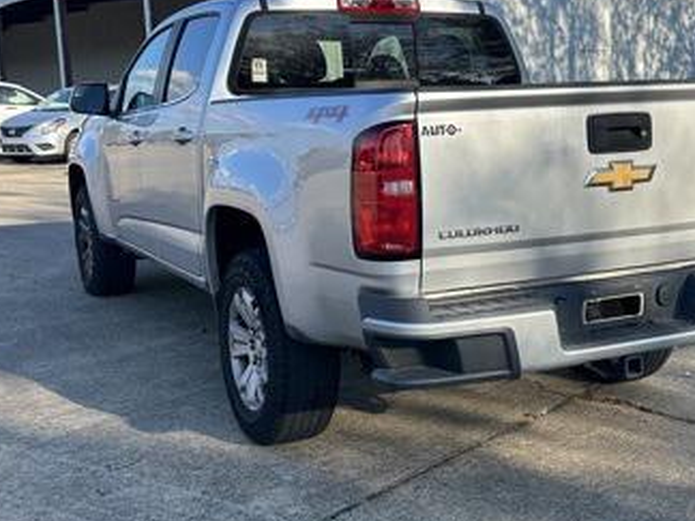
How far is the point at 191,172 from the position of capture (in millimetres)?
5245

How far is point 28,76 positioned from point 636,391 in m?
47.9

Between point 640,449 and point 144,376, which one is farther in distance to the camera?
point 144,376

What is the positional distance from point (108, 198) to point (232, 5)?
6.96 ft

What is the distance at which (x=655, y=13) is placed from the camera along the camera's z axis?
23.2 meters

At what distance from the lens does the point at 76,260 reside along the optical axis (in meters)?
9.60

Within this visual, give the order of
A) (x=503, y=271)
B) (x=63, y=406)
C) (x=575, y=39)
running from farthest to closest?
(x=575, y=39)
(x=63, y=406)
(x=503, y=271)

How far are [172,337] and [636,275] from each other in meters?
3.45

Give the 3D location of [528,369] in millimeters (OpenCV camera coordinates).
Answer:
(648, 391, 3597)

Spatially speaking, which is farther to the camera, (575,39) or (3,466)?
(575,39)

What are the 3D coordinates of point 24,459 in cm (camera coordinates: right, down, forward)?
(-139, 86, 458)

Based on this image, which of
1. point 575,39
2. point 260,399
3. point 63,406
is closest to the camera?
point 260,399

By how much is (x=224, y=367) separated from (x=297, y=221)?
1.13 meters

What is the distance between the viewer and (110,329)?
687 cm

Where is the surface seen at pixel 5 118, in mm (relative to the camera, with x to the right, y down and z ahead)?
(-7344, -3064, 22778)

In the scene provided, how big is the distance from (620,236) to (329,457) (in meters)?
1.55

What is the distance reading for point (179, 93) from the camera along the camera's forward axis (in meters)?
5.65

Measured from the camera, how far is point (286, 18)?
17.4ft

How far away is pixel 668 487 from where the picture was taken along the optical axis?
3.89m

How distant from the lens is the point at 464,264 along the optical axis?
144 inches

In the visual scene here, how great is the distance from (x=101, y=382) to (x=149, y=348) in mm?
671

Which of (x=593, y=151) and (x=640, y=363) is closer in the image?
(x=593, y=151)

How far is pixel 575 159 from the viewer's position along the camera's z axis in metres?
3.78
